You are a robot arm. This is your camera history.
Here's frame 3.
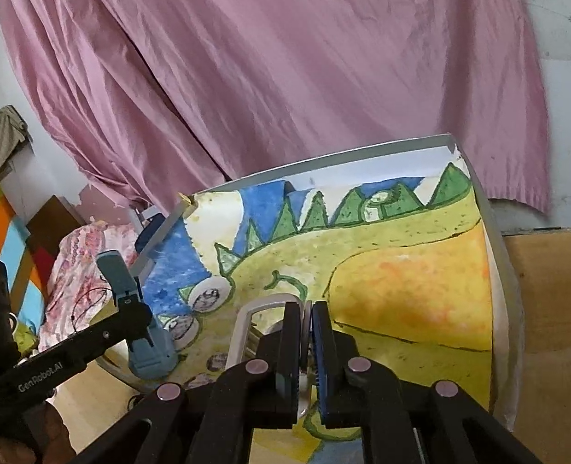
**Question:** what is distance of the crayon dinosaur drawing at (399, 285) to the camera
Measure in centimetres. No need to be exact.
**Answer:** 17

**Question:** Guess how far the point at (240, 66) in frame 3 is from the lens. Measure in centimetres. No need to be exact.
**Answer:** 66

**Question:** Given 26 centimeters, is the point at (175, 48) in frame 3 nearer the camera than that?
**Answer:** no

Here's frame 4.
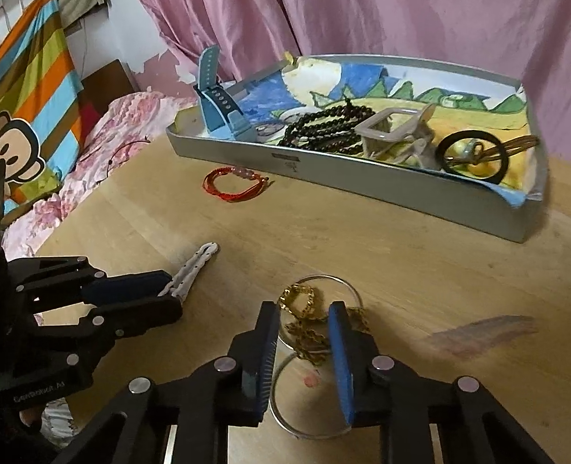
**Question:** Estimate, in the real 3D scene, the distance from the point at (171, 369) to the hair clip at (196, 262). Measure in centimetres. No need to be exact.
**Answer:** 7

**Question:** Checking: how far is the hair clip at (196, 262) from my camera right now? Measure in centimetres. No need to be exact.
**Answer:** 18

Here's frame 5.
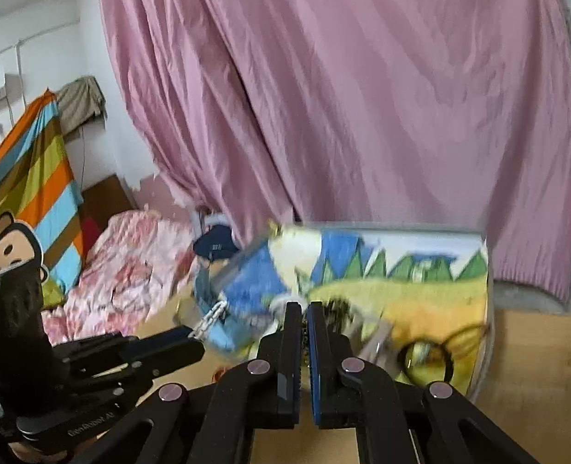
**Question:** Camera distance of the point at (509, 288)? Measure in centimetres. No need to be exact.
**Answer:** 71

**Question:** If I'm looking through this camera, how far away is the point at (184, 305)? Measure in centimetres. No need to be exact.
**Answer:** 35

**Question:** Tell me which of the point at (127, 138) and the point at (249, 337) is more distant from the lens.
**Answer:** point at (127, 138)

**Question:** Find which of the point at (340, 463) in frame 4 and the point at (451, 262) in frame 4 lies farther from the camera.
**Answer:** point at (451, 262) in frame 4

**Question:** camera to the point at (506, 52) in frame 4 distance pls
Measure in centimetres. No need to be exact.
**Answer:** 41

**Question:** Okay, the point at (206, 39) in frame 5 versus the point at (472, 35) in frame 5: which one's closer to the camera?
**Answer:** point at (472, 35) in frame 5

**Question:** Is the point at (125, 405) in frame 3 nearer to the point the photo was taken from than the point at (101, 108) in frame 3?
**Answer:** yes

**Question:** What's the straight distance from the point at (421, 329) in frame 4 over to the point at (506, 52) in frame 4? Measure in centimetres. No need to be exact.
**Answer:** 72

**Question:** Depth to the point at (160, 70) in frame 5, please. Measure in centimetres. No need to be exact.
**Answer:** 105

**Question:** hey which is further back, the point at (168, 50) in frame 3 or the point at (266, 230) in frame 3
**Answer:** point at (168, 50) in frame 3

